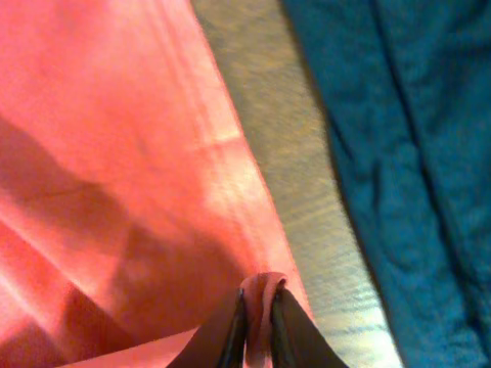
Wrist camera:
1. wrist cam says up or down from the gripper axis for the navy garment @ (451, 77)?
Up.
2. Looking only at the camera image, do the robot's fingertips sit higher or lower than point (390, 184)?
Lower.
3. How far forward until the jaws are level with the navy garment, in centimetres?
7.3 cm.
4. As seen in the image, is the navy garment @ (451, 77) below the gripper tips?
No.
